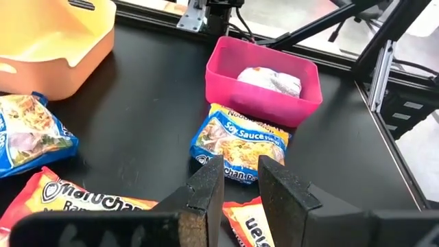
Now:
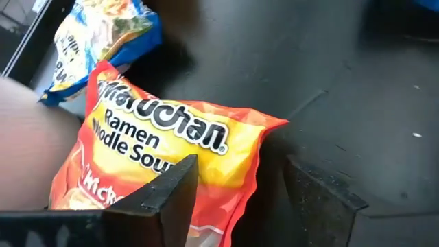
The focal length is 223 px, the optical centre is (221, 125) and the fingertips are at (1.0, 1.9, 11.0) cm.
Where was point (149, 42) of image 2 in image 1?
[65, 154]
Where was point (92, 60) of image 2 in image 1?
[6, 157]
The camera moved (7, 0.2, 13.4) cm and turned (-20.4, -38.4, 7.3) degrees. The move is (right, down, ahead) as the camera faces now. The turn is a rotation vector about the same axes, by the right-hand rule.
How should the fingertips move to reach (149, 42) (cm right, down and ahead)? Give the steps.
Match in image 1: (65, 154)
Lens distortion: small
Corrected for the turn = (65, 154) rotated by (20.4, 38.4, -7.3) degrees = (234, 80)
Disparity in x = 234 - 149 = 85 px
Pixels from centre = 234 - 221 = 13 px
Depth = (focal length × move right - pixels from centre × move ahead) / disparity = (223 × 7 - 13 × 13.4) / 85 = (1561 - 174.2) / 85 = 1386.8 / 85 = 16.3 cm
Right of the camera = (x - centre x) × depth / focal length = (149 - 221) × 16.3 / 223 = -5.3 cm
Down from the camera = (y - centre y) × depth / focal length = (42 - 125) × 16.3 / 223 = -6.1 cm
From the fingertips = (right, down, depth) - fingertips = (-5.3, -6.1, 16.3) - (1.0, 1.9, 11.0) = (-6.3, -8.0, 5.3) cm
Is that point where the fingertips would close? no
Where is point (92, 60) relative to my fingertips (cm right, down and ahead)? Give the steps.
Match in image 1: (6, 157)
Lens distortion: small
Corrected for the turn = (6, 157) rotated by (20.4, 38.4, -7.3) degrees = (199, 88)
Disparity in x = 199 - 92 = 107 px
Pixels from centre = 199 - 221 = -22 px
Depth = (focal length × move right - pixels from centre × move ahead) / disparity = (223 × 7 - (-22) × 13.4) / 107 = (1561 - (-294.8)) / 107 = 1855.8 / 107 = 17.3 cm
Right of the camera ≈ -10.1 cm
Down from the camera ≈ -5.2 cm
From the fingertips = (right, down, depth) - fingertips = (-10.1, -5.2, 17.3) - (1.0, 1.9, 11.0) = (-11.1, -7.1, 6.3) cm
Is that point where the fingertips would close? no
